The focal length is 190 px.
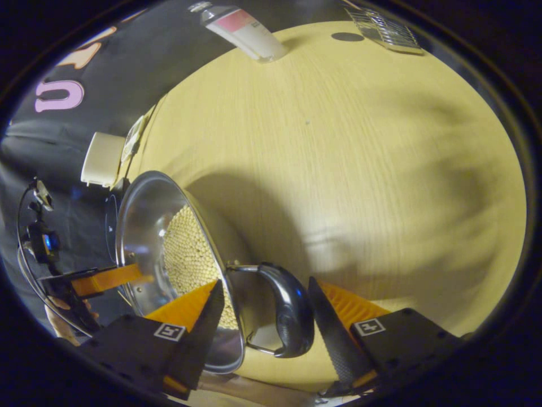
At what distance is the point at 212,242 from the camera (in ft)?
0.362

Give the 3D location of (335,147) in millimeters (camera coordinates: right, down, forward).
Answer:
(56, -54, 142)

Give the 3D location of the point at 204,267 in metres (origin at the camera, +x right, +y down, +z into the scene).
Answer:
(-0.079, 0.086, 0.195)

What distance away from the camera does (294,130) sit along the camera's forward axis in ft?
0.533

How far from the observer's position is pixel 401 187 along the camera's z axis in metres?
0.113

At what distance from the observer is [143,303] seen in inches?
7.89

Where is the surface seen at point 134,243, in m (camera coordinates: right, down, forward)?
(-0.225, 0.073, 0.229)

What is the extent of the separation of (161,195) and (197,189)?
0.166 ft

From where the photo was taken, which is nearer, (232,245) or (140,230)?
(232,245)

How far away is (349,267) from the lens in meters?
0.128

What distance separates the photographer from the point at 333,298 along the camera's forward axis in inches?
3.80

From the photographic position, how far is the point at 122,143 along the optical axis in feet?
1.606

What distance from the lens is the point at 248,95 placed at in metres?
0.199

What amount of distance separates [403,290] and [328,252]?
3.13 inches

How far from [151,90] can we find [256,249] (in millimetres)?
540

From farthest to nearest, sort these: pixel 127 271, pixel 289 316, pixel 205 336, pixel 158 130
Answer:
1. pixel 158 130
2. pixel 127 271
3. pixel 289 316
4. pixel 205 336

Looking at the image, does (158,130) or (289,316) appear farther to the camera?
(158,130)

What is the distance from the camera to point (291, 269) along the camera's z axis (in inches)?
5.96

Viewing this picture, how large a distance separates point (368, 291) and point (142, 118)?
0.662 metres

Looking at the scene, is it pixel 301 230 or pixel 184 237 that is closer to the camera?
pixel 301 230

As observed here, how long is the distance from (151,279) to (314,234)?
0.276 m

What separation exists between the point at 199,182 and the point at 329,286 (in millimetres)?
201

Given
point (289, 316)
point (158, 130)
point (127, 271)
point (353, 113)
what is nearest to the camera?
point (289, 316)
